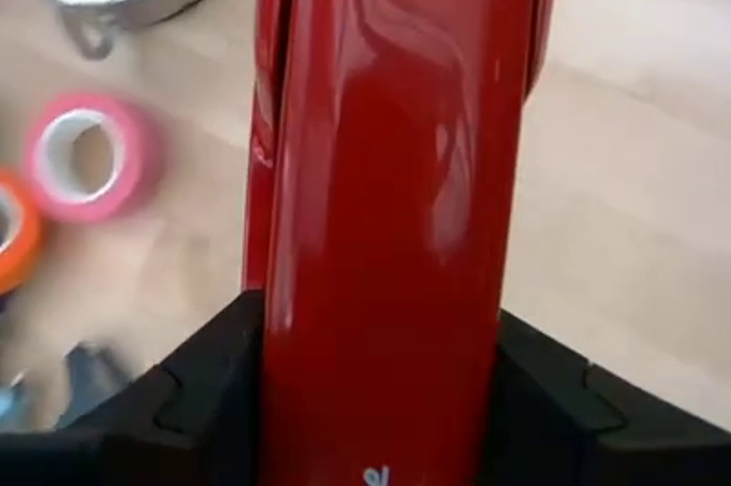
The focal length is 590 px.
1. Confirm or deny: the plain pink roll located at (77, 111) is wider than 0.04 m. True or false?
true
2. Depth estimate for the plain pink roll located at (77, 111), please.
279 mm
